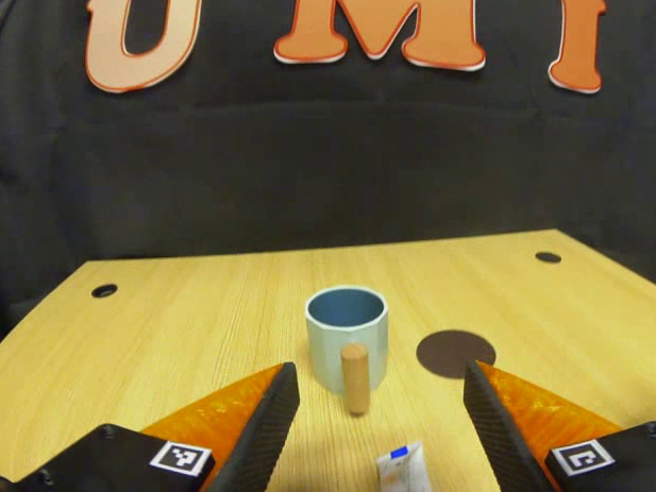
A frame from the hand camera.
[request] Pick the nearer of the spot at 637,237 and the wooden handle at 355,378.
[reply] the wooden handle at 355,378
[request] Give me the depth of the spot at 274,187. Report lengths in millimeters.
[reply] 634 mm
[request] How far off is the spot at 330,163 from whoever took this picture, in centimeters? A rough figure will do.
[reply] 62 cm
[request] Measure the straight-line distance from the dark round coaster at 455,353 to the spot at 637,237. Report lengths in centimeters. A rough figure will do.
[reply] 66 cm
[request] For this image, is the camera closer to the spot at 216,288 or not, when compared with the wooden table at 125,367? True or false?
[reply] false
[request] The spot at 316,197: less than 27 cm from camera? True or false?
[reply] false
